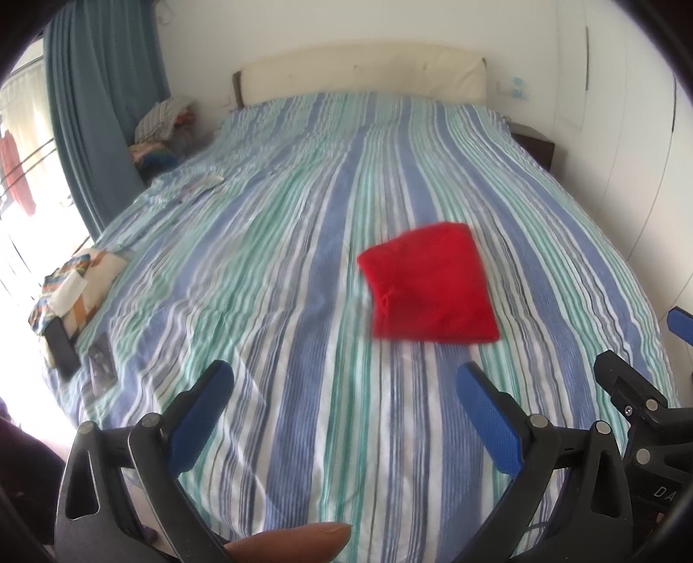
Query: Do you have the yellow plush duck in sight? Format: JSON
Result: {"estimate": false}
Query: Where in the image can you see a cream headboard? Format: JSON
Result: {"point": [364, 78]}
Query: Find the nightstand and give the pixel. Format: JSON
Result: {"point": [535, 145]}
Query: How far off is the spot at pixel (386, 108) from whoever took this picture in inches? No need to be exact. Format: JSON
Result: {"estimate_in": 48}
